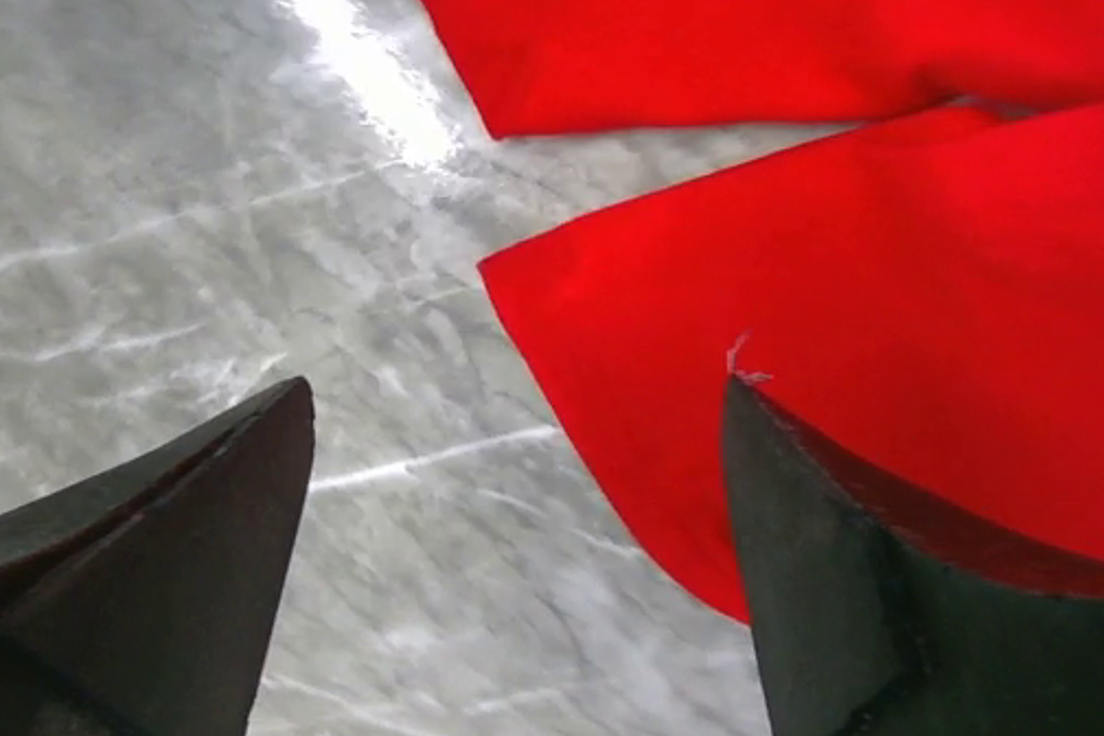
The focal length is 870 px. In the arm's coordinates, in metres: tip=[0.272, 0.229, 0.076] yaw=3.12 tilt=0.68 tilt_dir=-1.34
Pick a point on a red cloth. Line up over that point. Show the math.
Red cloth: at (980, 299)
Going straight down, the gripper lands at: (575, 315)
Gap right in the image ≈ 0.087 m
Gap up in the image ≈ 0.011 m
Image right, in the arm's axes = (cos(yaw), sin(yaw)) = (cos(3.12), sin(3.12)) = (-1.000, 0.022)
Image up, in the arm's axes = (-sin(yaw), cos(yaw)) = (-0.022, -1.000)
Move = gap right × image right + gap up × image up = 0.087 × (-1.000, 0.022) + 0.011 × (-0.022, -1.000) = (-0.087, -0.009) m
New position = tip + move = (0.272, 0.229) + (-0.087, -0.009) = (0.185, 0.220) m
Length of the move = √((-0.087)² + (-0.009)²) = 0.087 m
Lined up already (within 0.02 m)? 0.087 ≥ 0.02, so no
